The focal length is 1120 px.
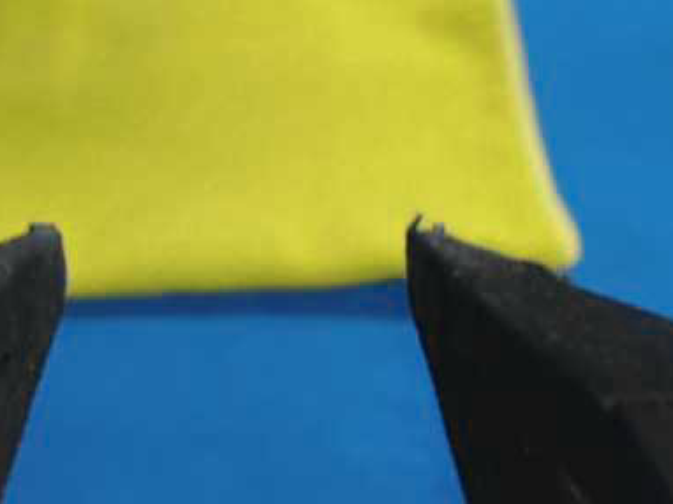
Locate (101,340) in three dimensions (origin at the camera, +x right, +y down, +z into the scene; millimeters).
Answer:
(-66, 25, 310)

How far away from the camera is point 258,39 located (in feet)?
1.109

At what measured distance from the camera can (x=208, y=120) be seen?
32.5 centimetres

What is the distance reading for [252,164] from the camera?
12.56 inches

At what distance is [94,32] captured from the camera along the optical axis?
0.337m

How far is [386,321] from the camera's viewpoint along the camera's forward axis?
0.318 metres

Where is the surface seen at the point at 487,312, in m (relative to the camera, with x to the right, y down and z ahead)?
(0.017, 0.007, 0.128)

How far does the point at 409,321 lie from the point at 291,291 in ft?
0.113

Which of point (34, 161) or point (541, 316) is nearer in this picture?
point (541, 316)

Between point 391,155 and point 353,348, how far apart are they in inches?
2.27

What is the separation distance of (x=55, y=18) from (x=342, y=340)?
133mm

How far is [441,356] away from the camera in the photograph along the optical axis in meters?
0.151

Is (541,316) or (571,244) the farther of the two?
(571,244)

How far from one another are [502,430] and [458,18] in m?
0.238

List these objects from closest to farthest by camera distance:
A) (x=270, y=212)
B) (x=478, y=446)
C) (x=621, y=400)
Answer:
(x=621, y=400) < (x=478, y=446) < (x=270, y=212)

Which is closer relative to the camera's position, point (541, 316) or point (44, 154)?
point (541, 316)

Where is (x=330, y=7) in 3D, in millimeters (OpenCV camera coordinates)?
(-2, -76, 349)

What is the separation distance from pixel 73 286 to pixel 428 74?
0.410 feet

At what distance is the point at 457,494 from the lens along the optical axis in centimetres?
29.7

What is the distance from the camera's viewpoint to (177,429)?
0.983 ft

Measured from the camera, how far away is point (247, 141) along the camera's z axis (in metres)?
0.322

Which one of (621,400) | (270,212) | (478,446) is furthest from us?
(270,212)

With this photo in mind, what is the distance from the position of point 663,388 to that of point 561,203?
24.1cm
